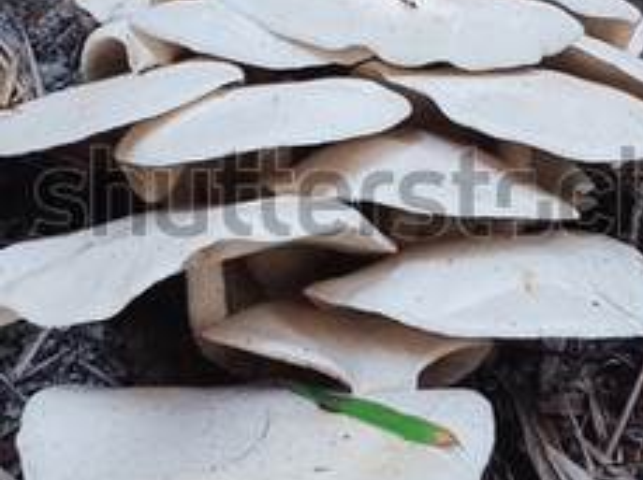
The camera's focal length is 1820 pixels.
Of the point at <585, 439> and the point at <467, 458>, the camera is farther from the point at <585, 439>.
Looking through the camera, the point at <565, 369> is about 83 cm away.
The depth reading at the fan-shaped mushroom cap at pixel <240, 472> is 67 cm.
